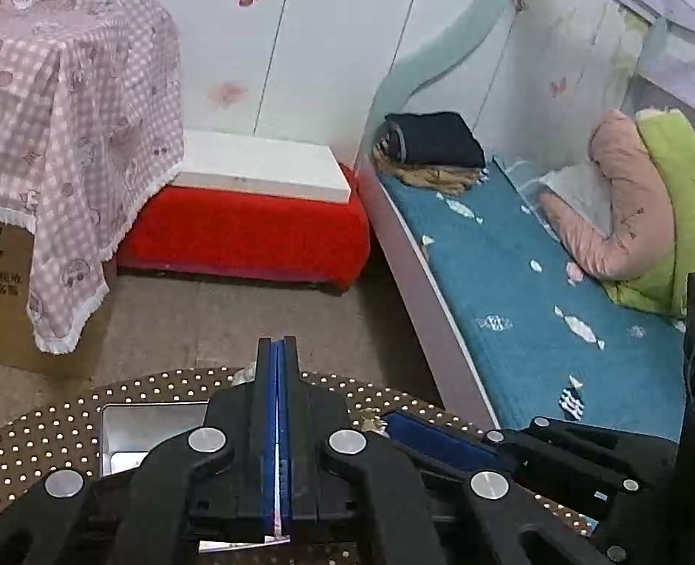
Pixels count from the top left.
Input: If I'm looking through this camera, how far away is the tin near [148, 432]?
Output: It's 239mm away.
Input: If I'm looking through this camera, how far away is the surface at [235, 22]?
Output: It's 1206mm away.
Input: If I'm looking through this camera, how far away is the surface at [119, 352]?
Output: It's 1137mm away.
